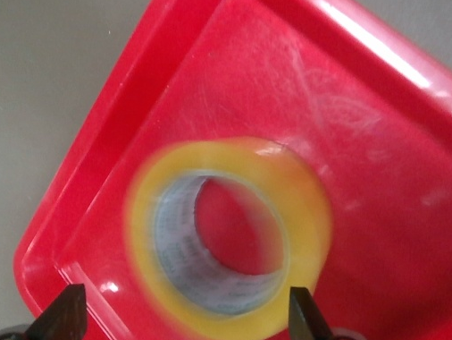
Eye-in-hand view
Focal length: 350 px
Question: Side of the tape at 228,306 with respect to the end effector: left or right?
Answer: right

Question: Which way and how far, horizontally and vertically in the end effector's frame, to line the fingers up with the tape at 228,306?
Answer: 1.9 cm right, then 2.2 cm down

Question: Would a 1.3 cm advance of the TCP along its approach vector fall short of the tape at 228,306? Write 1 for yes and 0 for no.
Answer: 1

